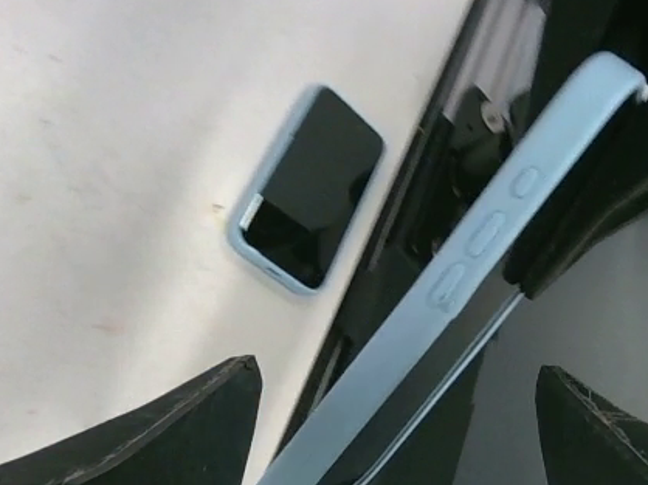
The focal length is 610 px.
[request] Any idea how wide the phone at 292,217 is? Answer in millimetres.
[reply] My estimate is 77 mm.
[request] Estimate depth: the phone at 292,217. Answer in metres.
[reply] 0.408 m or so.
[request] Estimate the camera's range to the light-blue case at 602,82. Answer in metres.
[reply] Its depth is about 0.133 m.
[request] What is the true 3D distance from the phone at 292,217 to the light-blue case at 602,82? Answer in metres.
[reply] Approximately 0.301 m.
